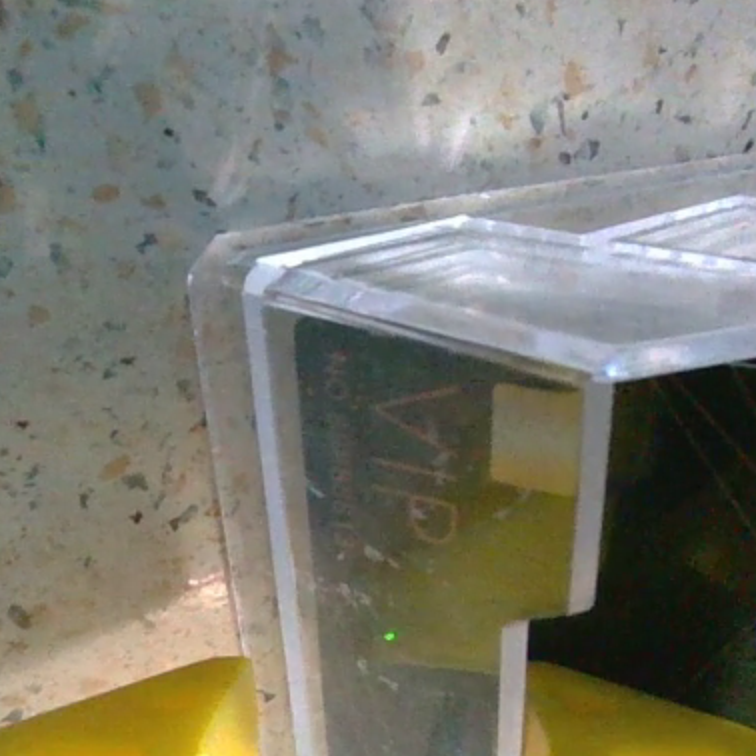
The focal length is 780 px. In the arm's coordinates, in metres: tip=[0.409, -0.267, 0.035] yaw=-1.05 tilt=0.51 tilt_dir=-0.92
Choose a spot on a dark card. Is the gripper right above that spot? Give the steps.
Dark card: at (407, 533)
Spot straight below the gripper: (357, 670)
Gap right in the image ≈ 0.005 m
Gap up in the image ≈ 0.020 m
Image right, in the arm's axes = (cos(yaw), sin(yaw)) = (cos(-1.05), sin(-1.05)) = (0.498, -0.867)
Image up, in the arm's axes = (-sin(yaw), cos(yaw)) = (0.867, 0.498)
Move = gap right * image right + gap up * image up = 0.005 * (0.498, -0.867) + 0.020 * (0.867, 0.498) = (0.020, 0.006) m
Goal = tip + move = (0.409, -0.267) + (0.020, 0.006) = (0.429, -0.261) m
Length of the move = sqrt(0.020^2 + 0.006^2) = 0.021 m
Lined up (within 0.02 m)? 0.021 >= 0.02, so no
